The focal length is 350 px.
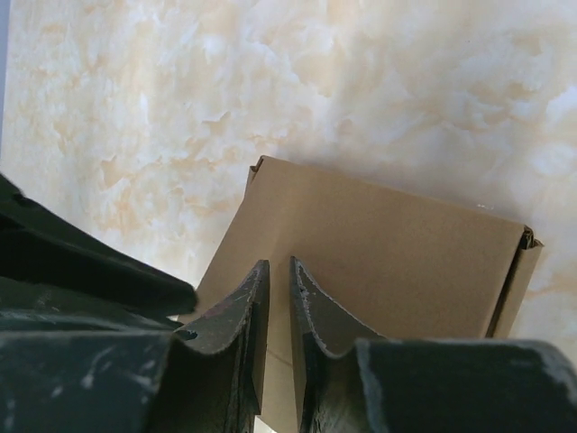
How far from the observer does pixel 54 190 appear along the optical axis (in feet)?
1.34

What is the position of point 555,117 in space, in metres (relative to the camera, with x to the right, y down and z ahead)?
(0.103, -0.039, 0.134)

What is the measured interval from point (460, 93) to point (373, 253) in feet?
0.27

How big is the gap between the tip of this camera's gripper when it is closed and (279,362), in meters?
0.04

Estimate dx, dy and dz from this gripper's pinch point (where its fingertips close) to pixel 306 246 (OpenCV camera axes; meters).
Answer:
(0.012, -0.008, 0.008)

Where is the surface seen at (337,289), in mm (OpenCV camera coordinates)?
(20, 28, 144)

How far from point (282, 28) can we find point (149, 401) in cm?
22.2

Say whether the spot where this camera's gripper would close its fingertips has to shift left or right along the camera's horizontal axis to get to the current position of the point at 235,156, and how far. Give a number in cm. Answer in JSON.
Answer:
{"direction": "left", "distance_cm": 3.1}

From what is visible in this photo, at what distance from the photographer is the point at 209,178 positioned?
250mm

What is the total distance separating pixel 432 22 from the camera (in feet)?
0.53

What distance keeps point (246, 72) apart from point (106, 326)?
0.17 metres

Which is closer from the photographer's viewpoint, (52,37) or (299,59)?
(299,59)

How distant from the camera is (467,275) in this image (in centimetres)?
12.2

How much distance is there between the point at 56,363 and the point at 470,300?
0.398 feet

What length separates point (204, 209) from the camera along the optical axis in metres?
0.25

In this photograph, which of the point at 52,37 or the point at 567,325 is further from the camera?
the point at 52,37

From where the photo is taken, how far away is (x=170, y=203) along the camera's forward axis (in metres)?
0.28

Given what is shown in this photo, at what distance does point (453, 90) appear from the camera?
15.5 cm

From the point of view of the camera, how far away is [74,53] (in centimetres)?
37.3

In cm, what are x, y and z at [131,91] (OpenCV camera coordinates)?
(-13.9, -11.3, 30.9)

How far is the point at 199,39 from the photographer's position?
0.833 ft

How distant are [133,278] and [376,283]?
9.9 centimetres

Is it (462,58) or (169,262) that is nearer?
(462,58)

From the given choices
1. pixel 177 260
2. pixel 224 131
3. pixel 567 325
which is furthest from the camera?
pixel 177 260

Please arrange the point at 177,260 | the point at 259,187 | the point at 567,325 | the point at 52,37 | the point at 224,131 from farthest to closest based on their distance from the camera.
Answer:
the point at 52,37, the point at 177,260, the point at 224,131, the point at 259,187, the point at 567,325

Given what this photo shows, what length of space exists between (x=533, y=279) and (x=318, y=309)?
0.10m

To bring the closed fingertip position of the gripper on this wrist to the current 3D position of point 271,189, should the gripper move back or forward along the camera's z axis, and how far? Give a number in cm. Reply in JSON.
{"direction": "forward", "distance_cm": 3.0}
